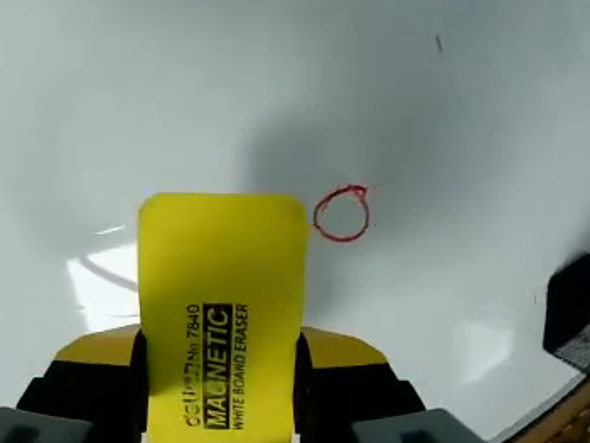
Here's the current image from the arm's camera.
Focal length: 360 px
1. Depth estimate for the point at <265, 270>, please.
95 millimeters
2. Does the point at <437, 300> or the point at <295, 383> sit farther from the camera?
The point at <437, 300>
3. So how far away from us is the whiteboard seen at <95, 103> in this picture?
174 millimeters
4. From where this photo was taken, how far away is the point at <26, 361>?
184 millimeters
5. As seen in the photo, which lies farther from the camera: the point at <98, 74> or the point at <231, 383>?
The point at <98, 74>
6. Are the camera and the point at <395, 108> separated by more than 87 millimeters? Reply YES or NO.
YES
